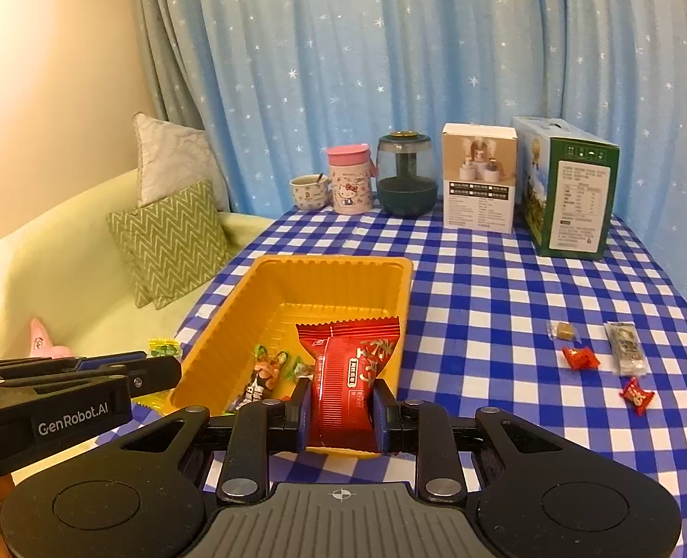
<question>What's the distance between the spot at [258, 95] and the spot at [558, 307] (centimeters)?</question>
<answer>It comes to 116.7 cm.</answer>
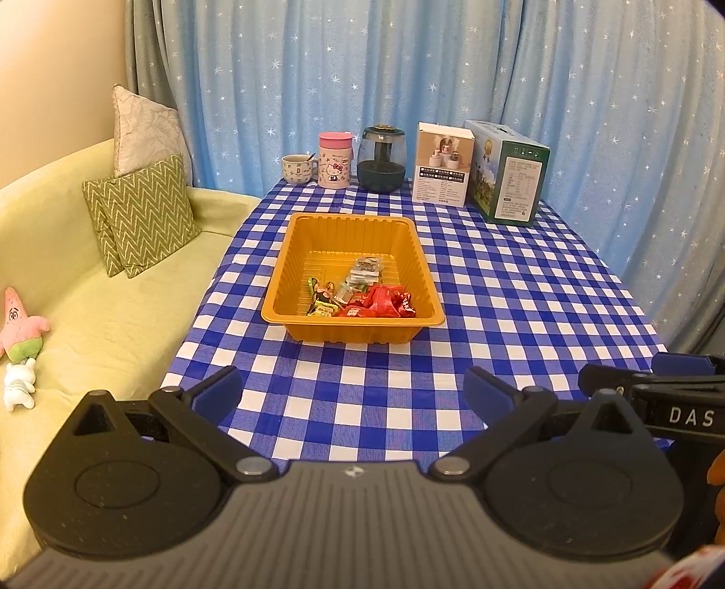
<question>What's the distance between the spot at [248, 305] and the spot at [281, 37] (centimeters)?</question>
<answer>It comes to 98.3 cm.</answer>
